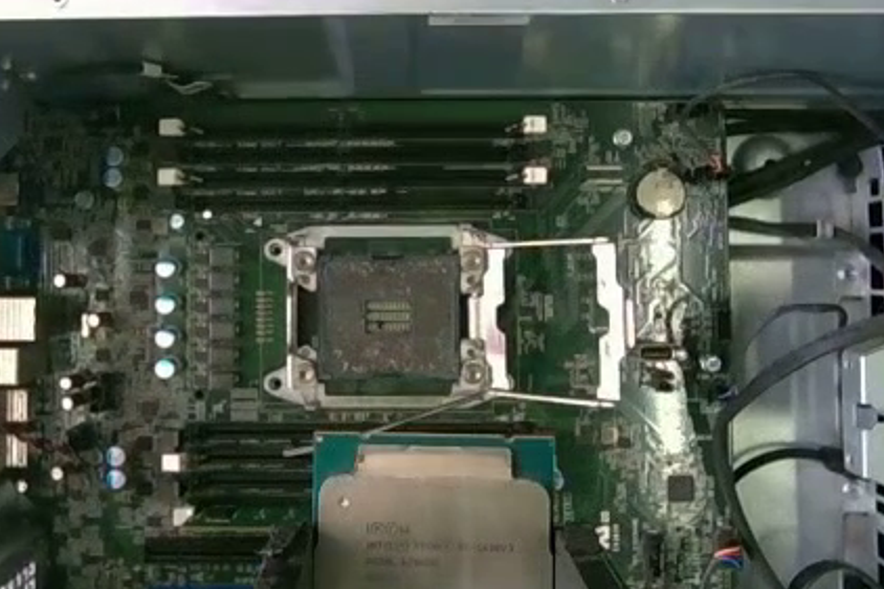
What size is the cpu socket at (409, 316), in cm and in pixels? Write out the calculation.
True size ≈ 8.6 cm
Endpoints: (288, 316), (497, 316)
Apparent size = 497 - 288 = 209 px
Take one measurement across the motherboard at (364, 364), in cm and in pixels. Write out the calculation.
True size ≈ 28.4 cm
Endpoints: (44, 371), (725, 358)
Apparent size = √((725 - 44)² + (371 - 358)²) = 681 px
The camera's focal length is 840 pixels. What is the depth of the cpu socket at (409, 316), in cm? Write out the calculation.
Depth = focal length × true size / apparent size = 840 × 8.6 / 209 = 34.6 cm
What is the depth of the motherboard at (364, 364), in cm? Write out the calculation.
Depth = focal length × true size / apparent size = 840 × 28.4 / 681 = 35.0 cm
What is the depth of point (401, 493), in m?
0.152
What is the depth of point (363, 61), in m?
0.291
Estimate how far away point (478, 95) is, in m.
0.347
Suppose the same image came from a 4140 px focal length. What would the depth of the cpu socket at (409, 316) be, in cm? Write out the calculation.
Depth = focal length × true size / apparent size = 4140 × 8.6 / 209 = 170.4 cm
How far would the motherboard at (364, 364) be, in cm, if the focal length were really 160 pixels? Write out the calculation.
Depth = focal length × true size / apparent size = 160 × 28.4 / 681 = 6.7 cm
